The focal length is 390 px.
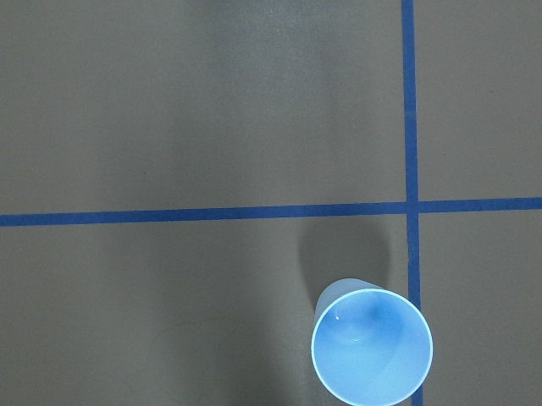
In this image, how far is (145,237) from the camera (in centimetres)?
33.0

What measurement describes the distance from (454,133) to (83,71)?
12.34 inches

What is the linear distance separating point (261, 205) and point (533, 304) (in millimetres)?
240

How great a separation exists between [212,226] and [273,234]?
0.170 ft

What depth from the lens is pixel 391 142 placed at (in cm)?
32.2

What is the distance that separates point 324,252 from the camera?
12.84 inches

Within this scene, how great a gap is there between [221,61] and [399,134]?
159mm

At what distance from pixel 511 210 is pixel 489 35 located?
0.14m

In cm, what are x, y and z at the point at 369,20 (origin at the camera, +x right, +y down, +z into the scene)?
(8.1, -14.9, 32.1)

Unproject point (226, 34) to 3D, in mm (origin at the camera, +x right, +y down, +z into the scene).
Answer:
(-37, -139, 324)

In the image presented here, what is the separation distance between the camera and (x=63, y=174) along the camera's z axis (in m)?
0.33

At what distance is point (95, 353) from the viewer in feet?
1.10

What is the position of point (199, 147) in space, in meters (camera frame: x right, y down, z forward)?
(-0.060, -0.045, 0.327)

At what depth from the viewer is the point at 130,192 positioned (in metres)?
0.33

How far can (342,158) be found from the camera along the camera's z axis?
32.4 centimetres

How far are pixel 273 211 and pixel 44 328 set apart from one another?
0.728 feet

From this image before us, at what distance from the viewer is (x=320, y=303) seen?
0.29m

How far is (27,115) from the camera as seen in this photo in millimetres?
331
